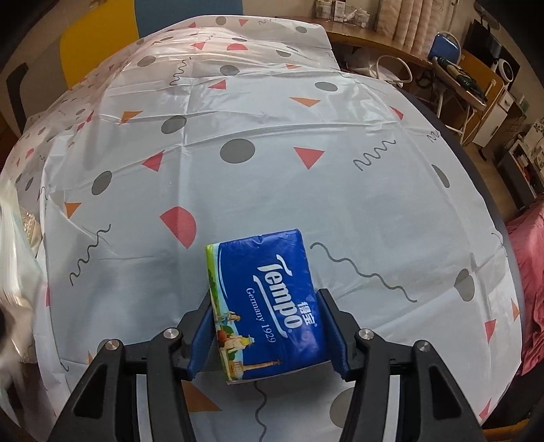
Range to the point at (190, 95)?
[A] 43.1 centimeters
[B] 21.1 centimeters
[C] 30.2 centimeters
[B] 21.1 centimeters
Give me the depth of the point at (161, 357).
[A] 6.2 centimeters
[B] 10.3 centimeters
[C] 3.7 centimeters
[A] 6.2 centimeters
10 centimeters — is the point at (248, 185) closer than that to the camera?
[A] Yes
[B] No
[B] No
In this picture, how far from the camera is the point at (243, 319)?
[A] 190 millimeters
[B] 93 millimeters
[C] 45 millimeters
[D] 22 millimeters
[B] 93 millimeters
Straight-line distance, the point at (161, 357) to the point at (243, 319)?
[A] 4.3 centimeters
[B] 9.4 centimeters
[A] 4.3 centimeters
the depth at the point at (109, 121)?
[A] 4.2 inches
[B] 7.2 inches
[B] 7.2 inches
